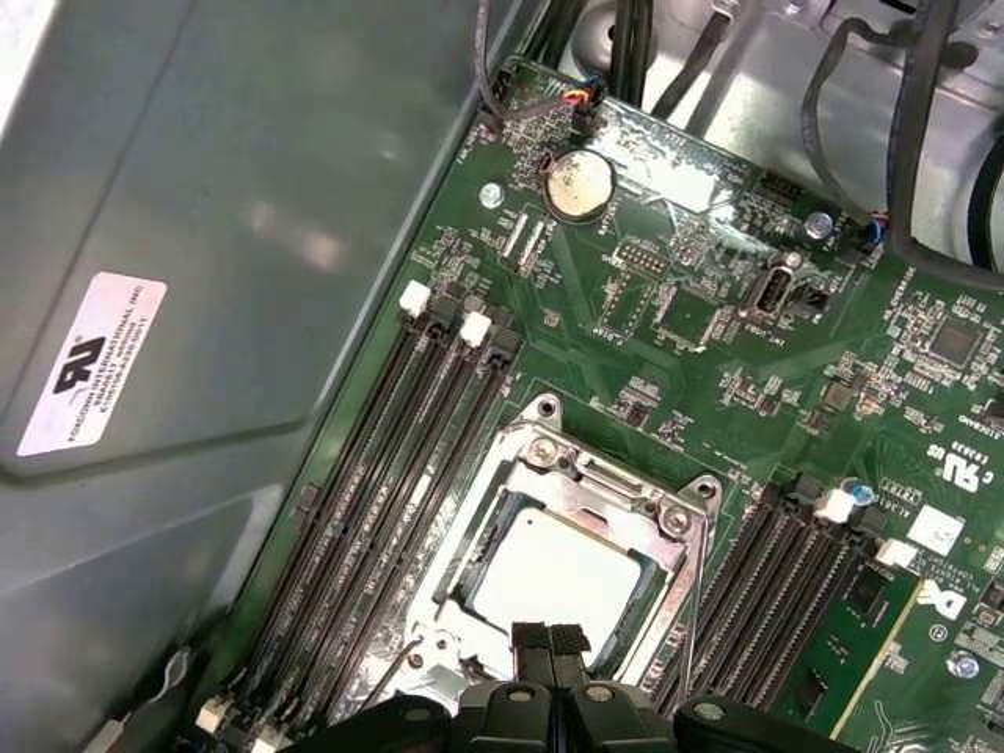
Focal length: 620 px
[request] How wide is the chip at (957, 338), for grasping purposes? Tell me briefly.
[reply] I'd put it at 12mm.
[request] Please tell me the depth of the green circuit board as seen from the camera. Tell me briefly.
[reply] Roughly 188mm.
